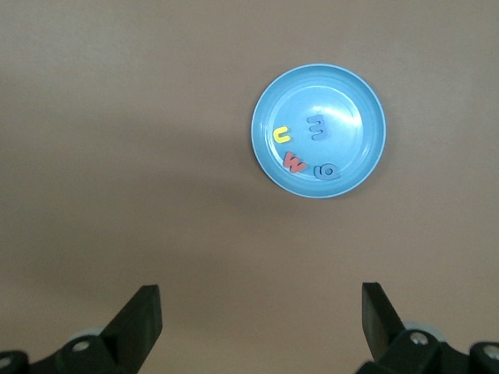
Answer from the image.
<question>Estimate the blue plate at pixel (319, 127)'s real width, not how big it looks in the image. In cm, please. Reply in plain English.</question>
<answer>From the image, the width of the blue plate at pixel (319, 127) is estimated at 19.7 cm.</answer>
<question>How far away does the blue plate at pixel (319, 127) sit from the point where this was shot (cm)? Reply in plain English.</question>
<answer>Measured from the camera, the blue plate at pixel (319, 127) is 51.7 cm away.</answer>
